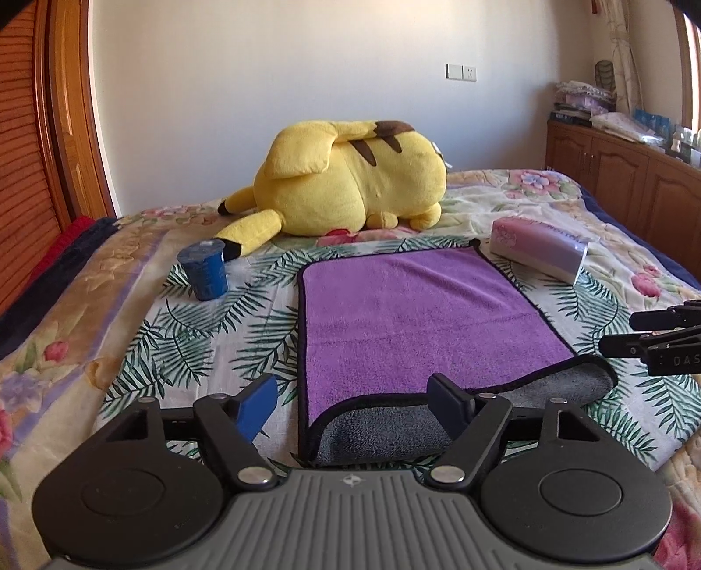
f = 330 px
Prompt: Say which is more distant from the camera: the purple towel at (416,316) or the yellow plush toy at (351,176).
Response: yellow plush toy

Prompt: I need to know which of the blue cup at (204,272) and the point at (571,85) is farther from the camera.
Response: point at (571,85)

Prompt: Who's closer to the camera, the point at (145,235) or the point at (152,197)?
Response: point at (145,235)

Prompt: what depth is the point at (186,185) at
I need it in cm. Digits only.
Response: 146

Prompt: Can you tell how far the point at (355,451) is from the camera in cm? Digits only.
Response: 21

